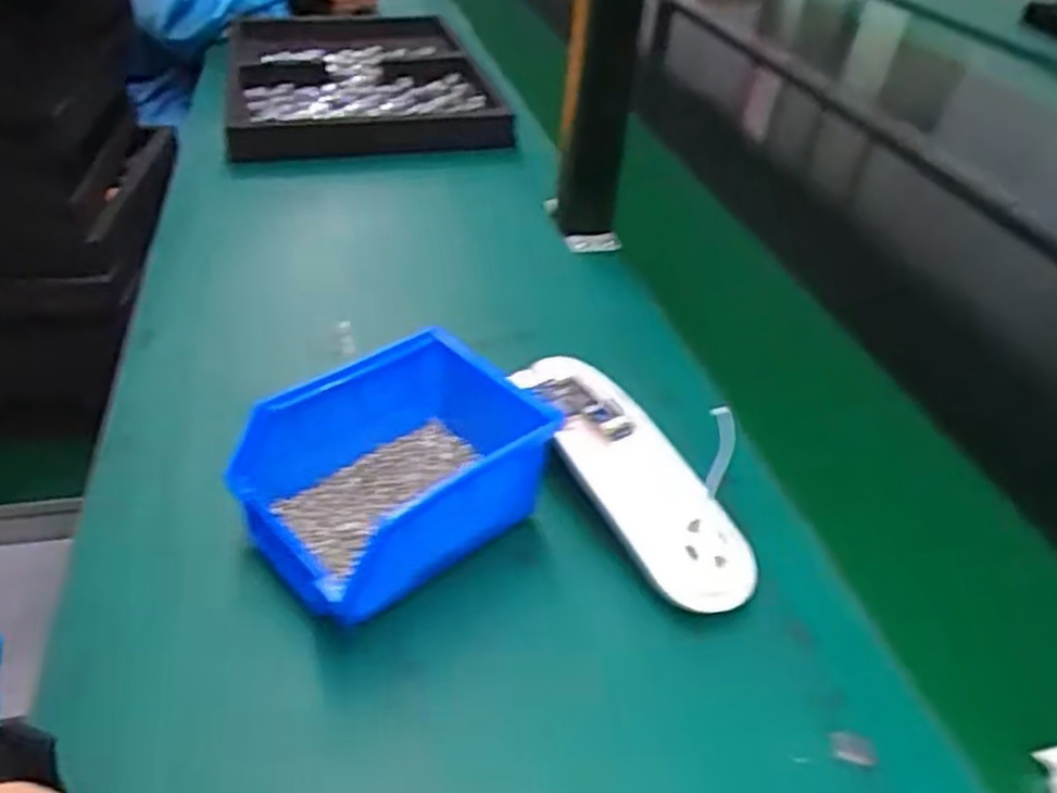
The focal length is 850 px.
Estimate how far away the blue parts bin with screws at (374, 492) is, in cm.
43.6
